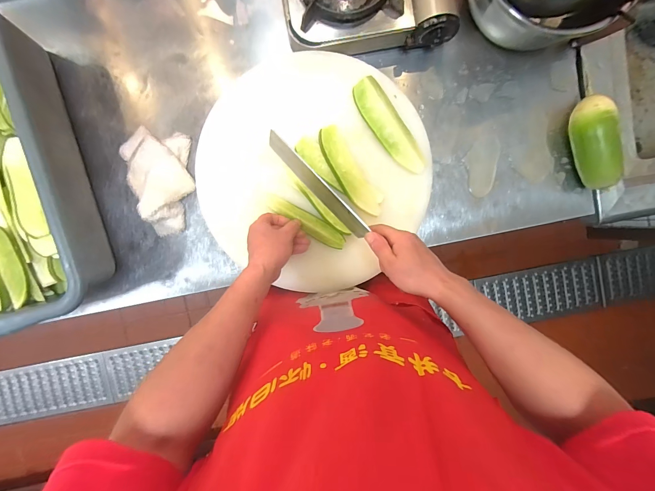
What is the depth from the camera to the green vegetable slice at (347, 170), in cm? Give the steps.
Edges: (321, 129), (377, 216)
True span across the line of sight ≈ 18.1 cm
Span in pixels = √((377 − 321)² + (216 − 129)²) = 103 px
Focal length ≈ 310 px
Depth = focal length × true span / span in pixels = 310 × 18.1 / 103 = 54.5 cm
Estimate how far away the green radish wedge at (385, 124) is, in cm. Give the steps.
Edges: (358, 81), (418, 174)
True span across the line of sight ≈ 18.7 cm
Span in pixels = √((418 − 358)² + (174 − 81)²) = 111 px
Depth = focal length × true span / span in pixels = 310 × 18.7 / 111 = 52.2 cm
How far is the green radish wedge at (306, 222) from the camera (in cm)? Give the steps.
Edges: (270, 197), (343, 246)
True span across the line of sight ≈ 15.5 cm
Span in pixels = √((343 − 270)² + (246 − 197)²) = 88 px
Depth = focal length × true span / span in pixels = 310 × 15.5 / 88 = 54.6 cm
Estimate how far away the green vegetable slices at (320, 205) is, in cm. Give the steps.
Edges: (290, 176), (346, 234)
True span across the line of sight ≈ 14.3 cm
Span in pixels = √((346 − 290)² + (234 − 176)²) = 81 px
Depth = focal length × true span / span in pixels = 310 × 14.3 / 81 = 54.7 cm
